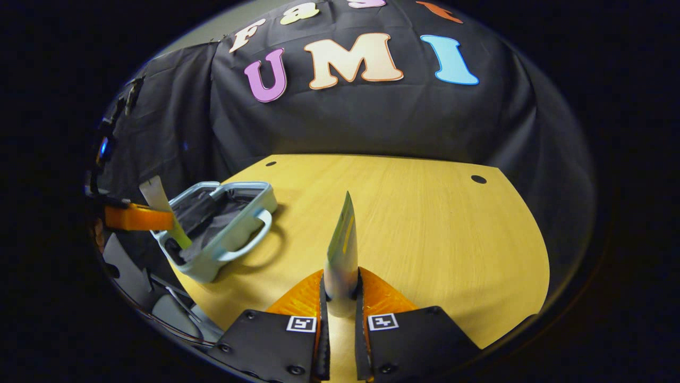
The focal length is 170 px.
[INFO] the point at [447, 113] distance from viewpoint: 47.1 centimetres
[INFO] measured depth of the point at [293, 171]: 65.3 centimetres
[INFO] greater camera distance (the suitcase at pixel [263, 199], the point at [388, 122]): The point at [388, 122]
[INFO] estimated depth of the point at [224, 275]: 25.5 centimetres
